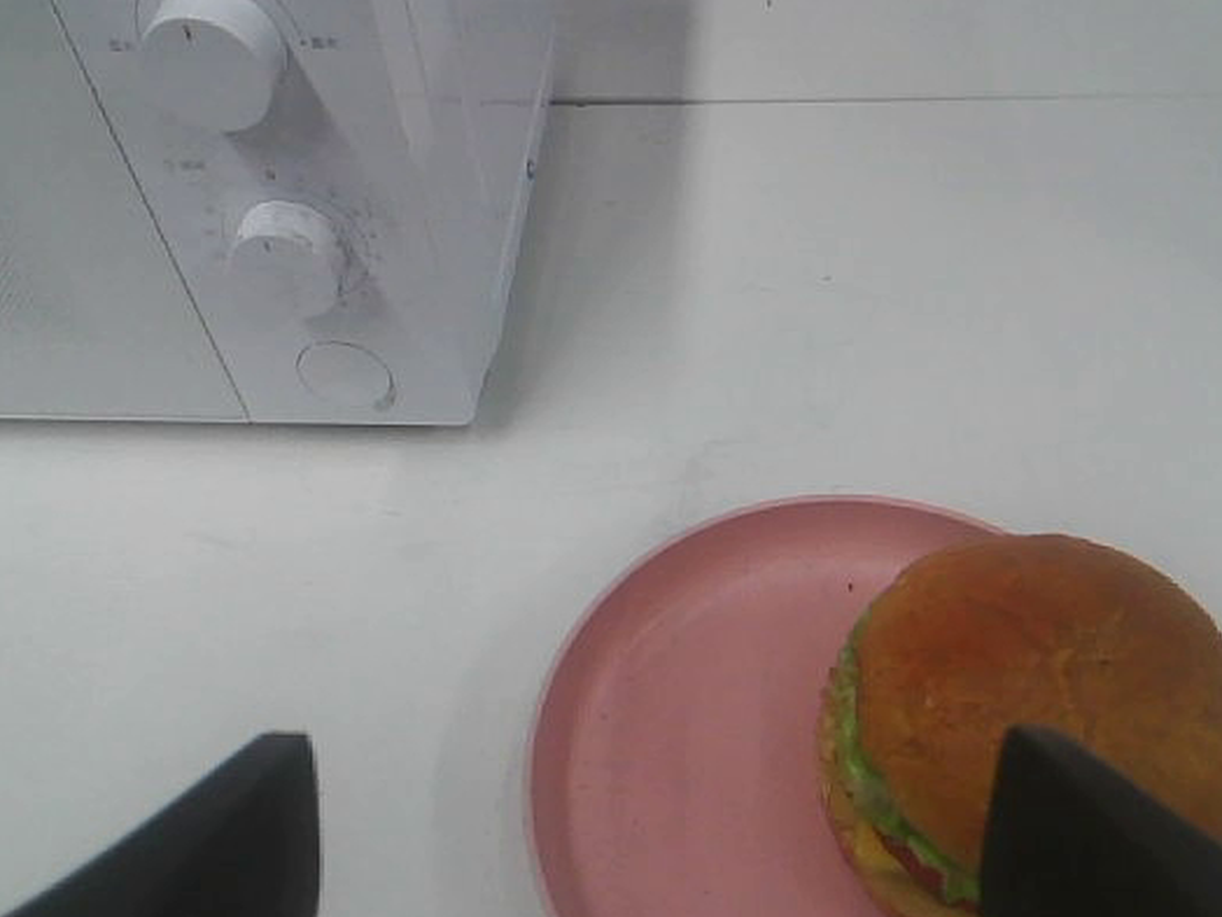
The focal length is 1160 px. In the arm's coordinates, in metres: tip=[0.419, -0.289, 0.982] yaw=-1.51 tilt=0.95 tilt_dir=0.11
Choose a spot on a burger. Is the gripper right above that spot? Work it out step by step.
Burger: at (1045, 698)
Spot straight below the gripper: below the image
Error right in the image: about 0.092 m
Error up in the image: about 0.080 m
Image right, in the arm's axes = (cos(yaw), sin(yaw)) = (cos(-1.51), sin(-1.51)) = (0.061, -0.998)
Image up, in the arm's axes = (-sin(yaw), cos(yaw)) = (0.998, 0.061)
Move = error right * image right + error up * image up = 0.092 * (0.061, -0.998) + 0.080 * (0.998, 0.061) = (0.085, -0.087) m
Goal = tip + move = (0.419, -0.289) + (0.085, -0.087) = (0.504, -0.376) m
Distance to move = sqrt(0.085^2 + (-0.087)^2) = 0.122 m
Lined up (within 0.02 m)? 0.122 >= 0.02, so no
